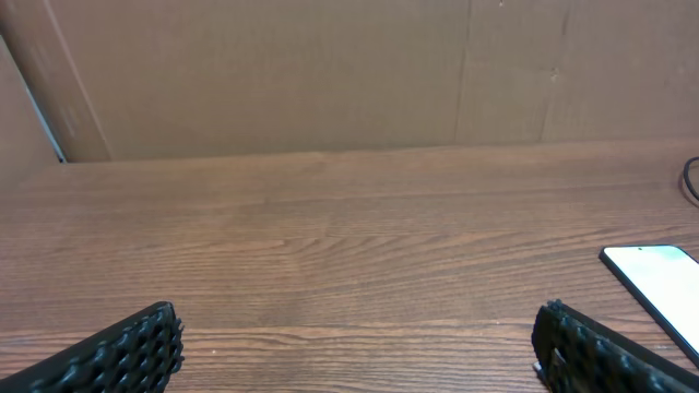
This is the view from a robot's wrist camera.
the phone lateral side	right
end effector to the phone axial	0.19 meters
